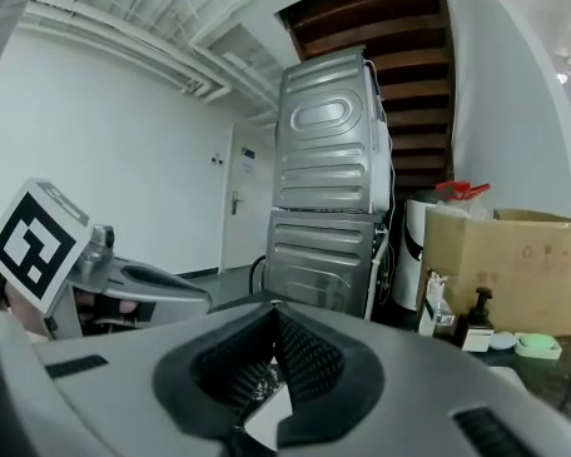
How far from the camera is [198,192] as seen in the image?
2.106 meters

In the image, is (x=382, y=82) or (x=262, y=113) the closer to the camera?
(x=382, y=82)

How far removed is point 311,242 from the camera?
0.836 metres

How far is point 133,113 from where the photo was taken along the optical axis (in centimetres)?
134.4

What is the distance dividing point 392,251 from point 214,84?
2376 mm

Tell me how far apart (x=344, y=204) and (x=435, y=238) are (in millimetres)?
358

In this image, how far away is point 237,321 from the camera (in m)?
0.085

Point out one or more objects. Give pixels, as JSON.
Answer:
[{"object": "pump dispenser", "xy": [480, 333]}]

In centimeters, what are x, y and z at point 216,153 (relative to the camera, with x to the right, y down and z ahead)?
(-89.6, -96.1, 222.1)

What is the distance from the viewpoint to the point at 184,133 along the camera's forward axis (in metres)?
1.837

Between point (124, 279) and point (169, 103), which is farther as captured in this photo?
point (169, 103)

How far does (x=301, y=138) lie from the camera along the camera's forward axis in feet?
2.776

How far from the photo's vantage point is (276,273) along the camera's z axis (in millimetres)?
935

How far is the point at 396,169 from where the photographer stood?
75.73 inches

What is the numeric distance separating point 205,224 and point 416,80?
2698 mm

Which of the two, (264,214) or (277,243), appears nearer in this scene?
(277,243)

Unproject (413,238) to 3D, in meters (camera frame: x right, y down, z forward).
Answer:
(0.872, 0.083, 1.168)

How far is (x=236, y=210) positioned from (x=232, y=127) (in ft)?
3.934
